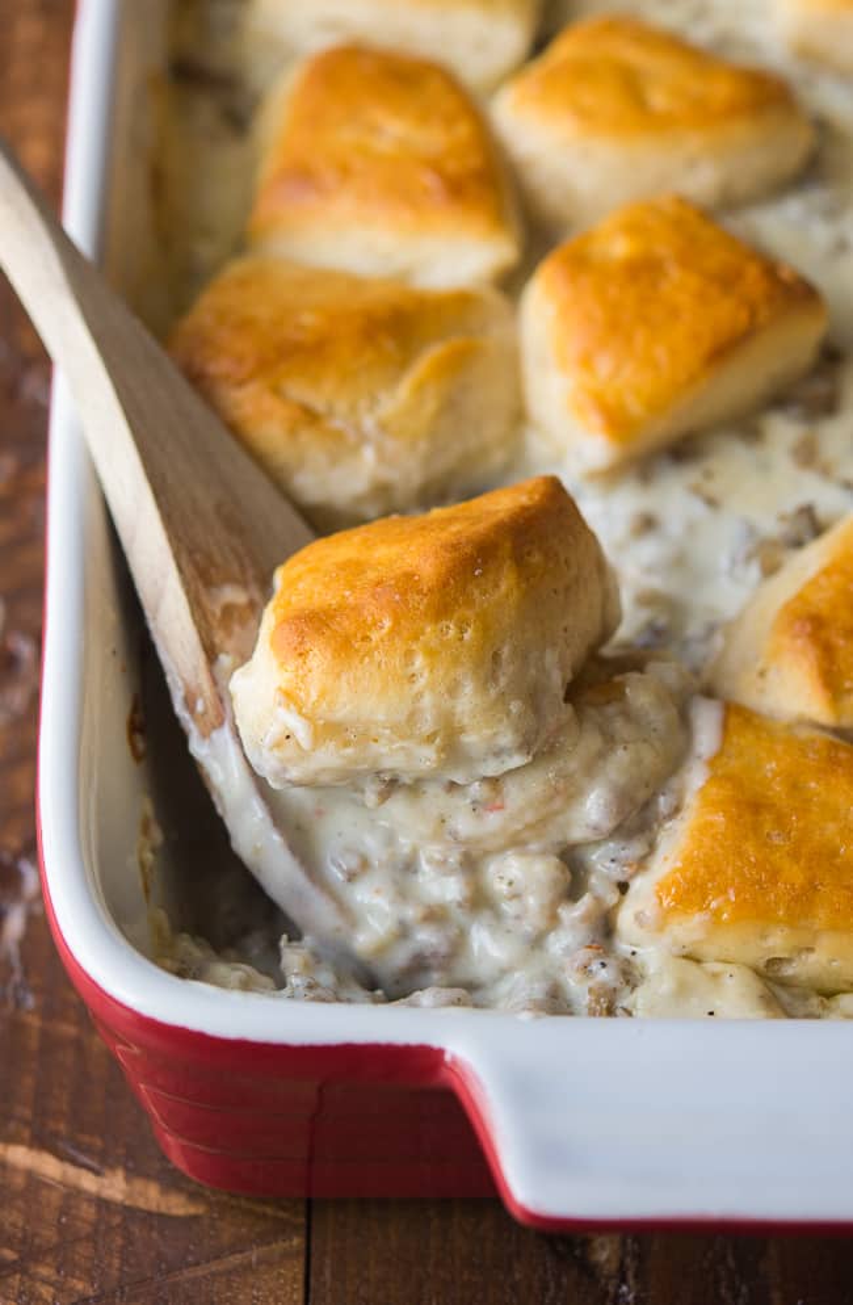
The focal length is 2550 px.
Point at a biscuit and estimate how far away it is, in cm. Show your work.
Pixel: (425, 642)
Edge pixels: (242, 734), (601, 556)
Size in the image = sqrt((601 - 242)^2 + (734 - 556)^2) = 401 px
Actual size: about 5.1 cm
Depth = focal length * actual size / size in the image = 2550 * 5.1 / 401 = 32.4 cm
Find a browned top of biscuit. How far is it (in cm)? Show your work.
Pixel: (318, 342)
Edge pixels: (173, 355), (507, 320)
Size in the image = sqrt((507 - 173)^2 + (355 - 320)^2) = 336 px
Actual size: about 5.1 cm
Depth = focal length * actual size / size in the image = 2550 * 5.1 / 336 = 38.7 cm
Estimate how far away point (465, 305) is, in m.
0.396
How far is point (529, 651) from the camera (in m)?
0.328
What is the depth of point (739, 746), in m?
0.339
